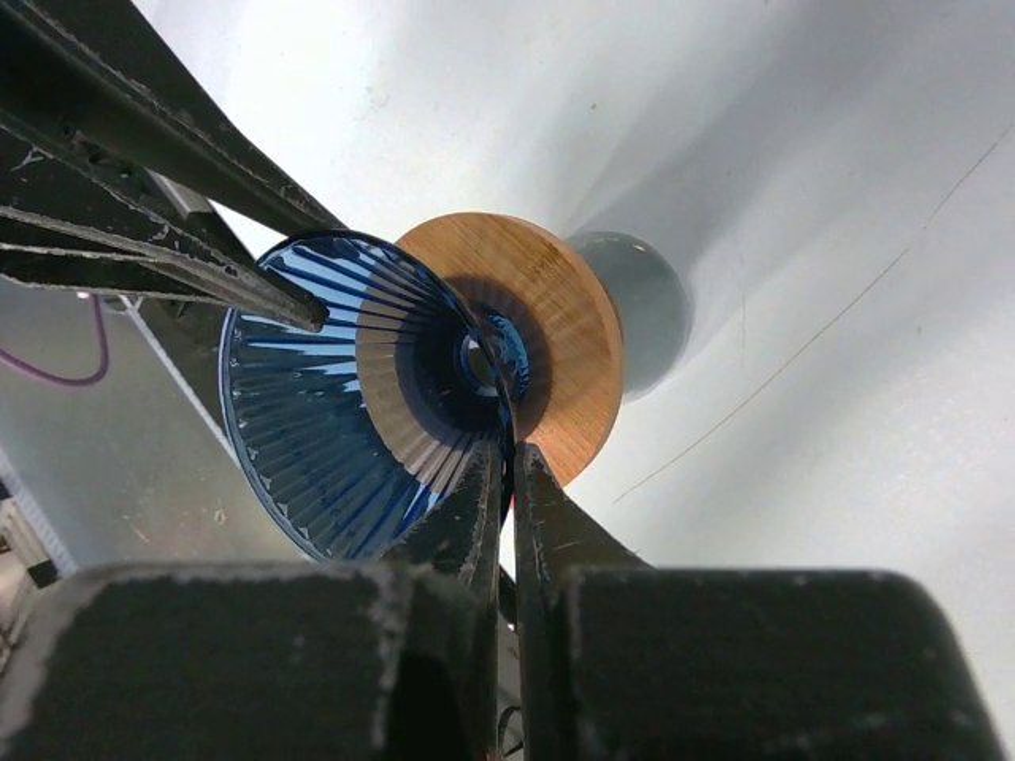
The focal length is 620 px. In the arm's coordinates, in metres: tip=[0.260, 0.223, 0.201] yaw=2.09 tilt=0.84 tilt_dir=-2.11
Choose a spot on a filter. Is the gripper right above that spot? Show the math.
Filter: pixel (357, 419)
Going straight down, the gripper lands at: (585, 413)
Error right in the picture ≈ -0.077 m
Error up in the picture ≈ -0.007 m
Picture right, in the arm's axes = (cos(yaw), sin(yaw)) = (cos(2.09), sin(2.09)) = (-0.496, 0.868)
Picture up, in the arm's axes = (-sin(yaw), cos(yaw)) = (-0.868, -0.496)
Move = error right × picture right + error up × picture up = -0.077 × (-0.496, 0.868) + (-0.007) × (-0.868, -0.496) = (0.044, -0.063) m
Goal = tip + move = (0.260, 0.223) + (0.044, -0.063) = (0.304, 0.160) m
Distance to move = √(0.044² + (-0.063)²) = 0.077 m
Lined up (within 0.02 m)? 0.077 ≥ 0.02, so no
